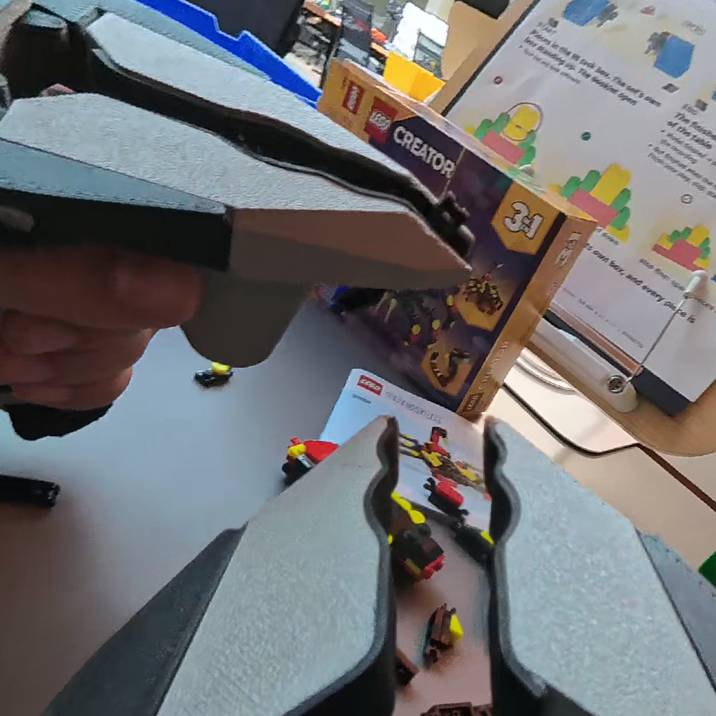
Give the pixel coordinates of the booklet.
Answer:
(405, 421)

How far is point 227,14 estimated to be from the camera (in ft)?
5.334

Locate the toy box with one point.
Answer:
(469, 257)

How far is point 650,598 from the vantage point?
0.070 meters

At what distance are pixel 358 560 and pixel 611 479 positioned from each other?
35.6cm

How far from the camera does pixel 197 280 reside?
0.145 meters

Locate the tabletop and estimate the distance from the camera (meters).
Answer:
(105, 514), 0.204 meters

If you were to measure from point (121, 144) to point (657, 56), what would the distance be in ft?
1.358

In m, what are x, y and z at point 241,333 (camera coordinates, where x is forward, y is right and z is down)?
(0.164, -0.030, -0.004)

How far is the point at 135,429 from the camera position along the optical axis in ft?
0.816

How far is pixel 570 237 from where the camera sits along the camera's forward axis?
1.023 ft

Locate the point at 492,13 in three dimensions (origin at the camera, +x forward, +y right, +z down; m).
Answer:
(2.069, 0.476, -1.093)

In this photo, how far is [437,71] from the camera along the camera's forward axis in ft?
13.683

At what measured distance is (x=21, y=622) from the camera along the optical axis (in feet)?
0.532

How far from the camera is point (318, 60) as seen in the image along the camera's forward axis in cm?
559.1
